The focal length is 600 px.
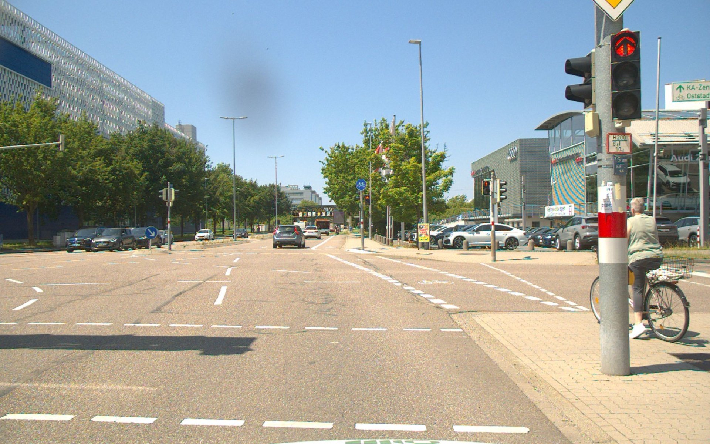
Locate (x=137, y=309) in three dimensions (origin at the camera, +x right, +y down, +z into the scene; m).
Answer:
(-3.79, 1.46, 10.13)

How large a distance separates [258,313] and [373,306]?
208cm

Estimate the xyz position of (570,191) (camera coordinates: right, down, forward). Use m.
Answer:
(20.48, -2.52, 58.28)

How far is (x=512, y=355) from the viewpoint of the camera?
687 cm

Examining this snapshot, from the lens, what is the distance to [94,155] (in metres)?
62.2

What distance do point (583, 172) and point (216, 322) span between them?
51.6 m

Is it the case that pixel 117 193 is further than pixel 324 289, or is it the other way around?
pixel 117 193

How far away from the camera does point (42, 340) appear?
24.7ft

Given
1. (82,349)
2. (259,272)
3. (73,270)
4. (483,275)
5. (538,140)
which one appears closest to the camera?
(82,349)

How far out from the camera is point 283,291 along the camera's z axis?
42.0 ft

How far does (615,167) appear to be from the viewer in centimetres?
4874

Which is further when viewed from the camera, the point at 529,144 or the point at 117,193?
the point at 529,144

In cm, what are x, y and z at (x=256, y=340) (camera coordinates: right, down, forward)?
(-132, 146, 752)

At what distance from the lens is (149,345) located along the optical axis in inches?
281

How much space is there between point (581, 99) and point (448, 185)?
26.3m

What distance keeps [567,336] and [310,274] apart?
1001 centimetres

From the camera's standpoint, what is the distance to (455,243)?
3258cm

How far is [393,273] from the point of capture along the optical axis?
16839 mm

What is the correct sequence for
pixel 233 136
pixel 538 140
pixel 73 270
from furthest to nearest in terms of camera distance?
pixel 538 140 > pixel 233 136 > pixel 73 270

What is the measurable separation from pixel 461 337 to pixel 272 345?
2.45 metres

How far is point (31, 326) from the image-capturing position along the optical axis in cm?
835

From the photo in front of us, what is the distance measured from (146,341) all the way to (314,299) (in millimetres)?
4403

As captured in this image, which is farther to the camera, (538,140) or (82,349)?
(538,140)
